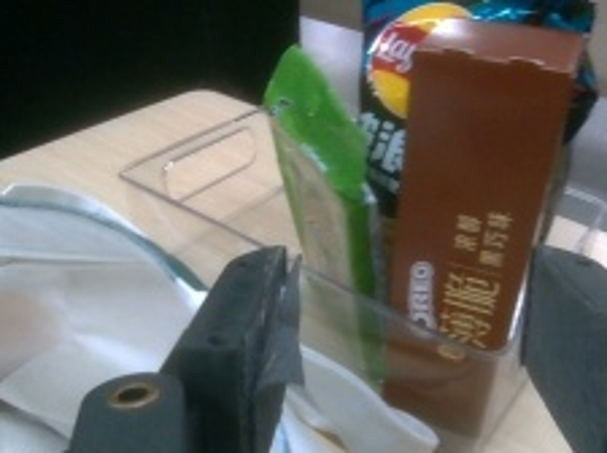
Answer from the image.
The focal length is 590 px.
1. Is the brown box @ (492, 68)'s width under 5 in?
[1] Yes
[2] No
[1]
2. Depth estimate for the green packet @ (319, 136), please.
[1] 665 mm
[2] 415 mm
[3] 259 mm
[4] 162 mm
[3]
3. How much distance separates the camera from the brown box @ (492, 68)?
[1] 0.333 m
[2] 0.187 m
[2]
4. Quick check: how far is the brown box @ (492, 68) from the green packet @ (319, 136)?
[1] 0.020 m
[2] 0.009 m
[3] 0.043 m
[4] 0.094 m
[4]
